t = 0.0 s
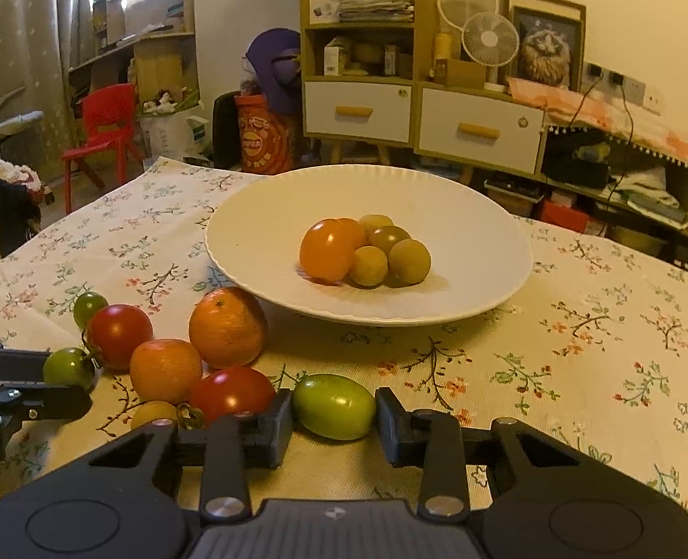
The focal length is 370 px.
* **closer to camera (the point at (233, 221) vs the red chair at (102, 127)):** the point at (233, 221)
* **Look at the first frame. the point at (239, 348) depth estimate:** 17.4 centimetres
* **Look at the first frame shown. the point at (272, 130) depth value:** 133.2 centimetres
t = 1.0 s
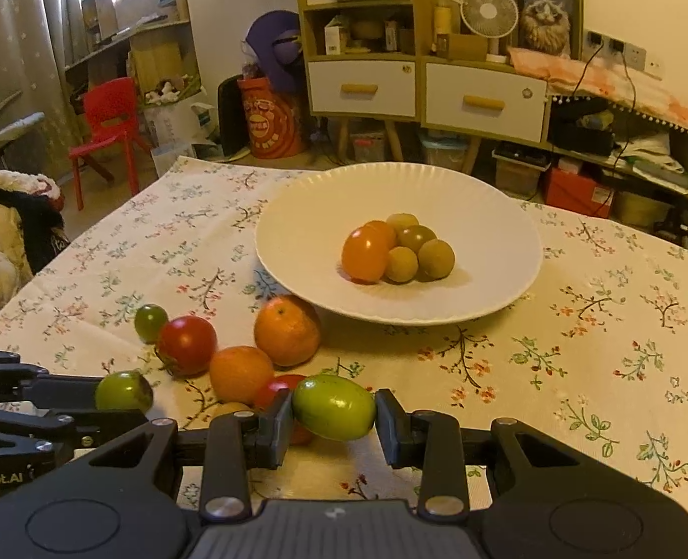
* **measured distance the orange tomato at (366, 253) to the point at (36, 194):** 58.4 centimetres
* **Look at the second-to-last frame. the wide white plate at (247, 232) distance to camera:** 24.5 centimetres
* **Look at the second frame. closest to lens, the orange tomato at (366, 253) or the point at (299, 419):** the point at (299, 419)
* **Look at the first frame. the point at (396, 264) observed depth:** 22.6 centimetres
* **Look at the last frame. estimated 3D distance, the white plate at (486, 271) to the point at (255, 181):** 31.2 centimetres
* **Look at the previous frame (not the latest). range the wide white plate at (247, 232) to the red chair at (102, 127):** 167.3 centimetres
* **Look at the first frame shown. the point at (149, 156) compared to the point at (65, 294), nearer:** the point at (65, 294)
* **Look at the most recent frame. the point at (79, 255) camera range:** 36.4 centimetres
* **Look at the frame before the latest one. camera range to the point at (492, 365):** 18.4 centimetres
